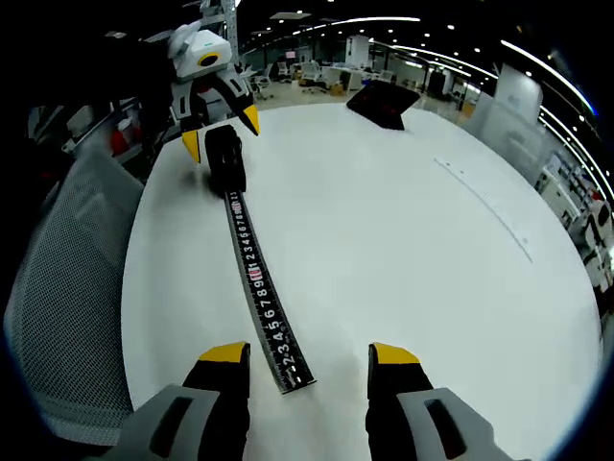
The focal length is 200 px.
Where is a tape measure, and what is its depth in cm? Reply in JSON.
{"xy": [293, 375], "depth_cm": 12.9}
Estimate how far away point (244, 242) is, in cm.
20.6
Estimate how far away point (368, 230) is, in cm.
21.5
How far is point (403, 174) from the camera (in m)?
0.286
